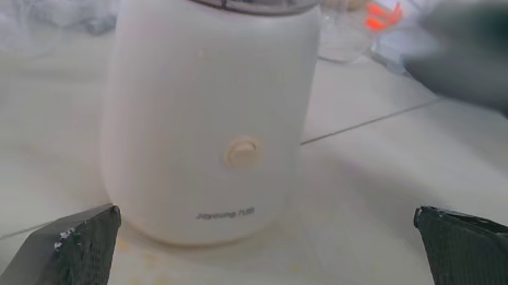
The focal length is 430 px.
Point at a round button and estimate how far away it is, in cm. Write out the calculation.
Location: (243, 153)
Opposite edges: (227, 151), (259, 154)
Span in pixels = sqrt((259 - 227)**2 + (154 - 151)**2) = 32 px
Real span ~ 1.9 cm
Distance = focal length * real span / span in pixels = 430 * 1.9 / 32 = 25.5 cm
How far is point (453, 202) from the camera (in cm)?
37.3
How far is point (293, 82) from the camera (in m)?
0.23
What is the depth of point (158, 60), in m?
0.21
